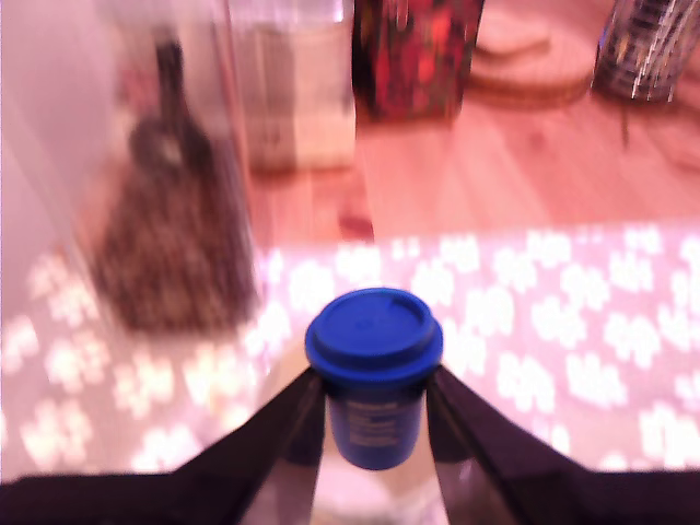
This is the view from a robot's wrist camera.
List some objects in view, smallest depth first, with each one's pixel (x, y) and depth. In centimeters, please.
- black scoop: [172, 143]; 20.6 cm
- clear plastic container: [146, 190]; 22.0 cm
- floral tablecloth: [586, 338]; 30.7 cm
- clear plastic container: [293, 57]; 36.6 cm
- red black patterned container: [412, 58]; 45.3 cm
- round wooden board: [559, 72]; 52.0 cm

